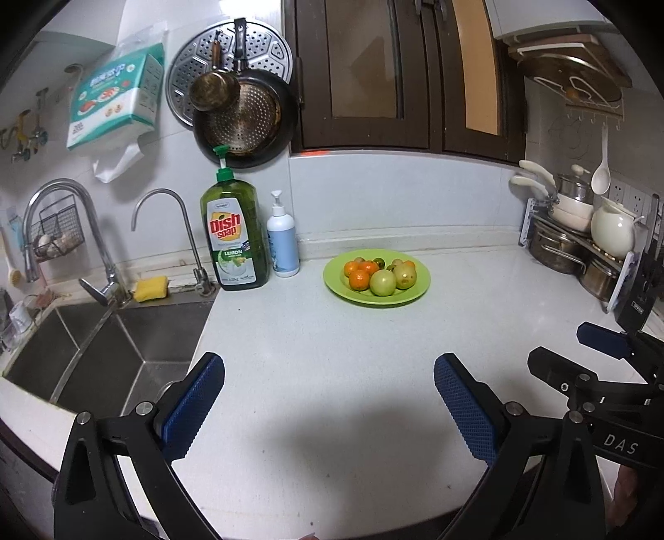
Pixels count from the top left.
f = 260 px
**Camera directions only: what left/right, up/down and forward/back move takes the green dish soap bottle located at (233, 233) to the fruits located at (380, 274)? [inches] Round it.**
Right: 11in, down: 3in, forward: 0in.

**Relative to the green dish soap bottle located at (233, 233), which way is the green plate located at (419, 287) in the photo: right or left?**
Right.

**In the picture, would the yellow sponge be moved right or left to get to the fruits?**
Right.

